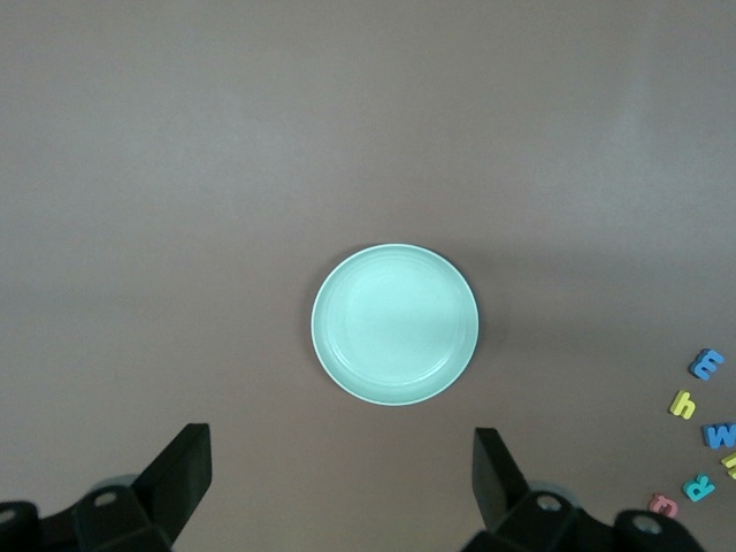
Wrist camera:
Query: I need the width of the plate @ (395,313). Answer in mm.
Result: ~199 mm
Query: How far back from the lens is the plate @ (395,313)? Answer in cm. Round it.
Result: ~55 cm
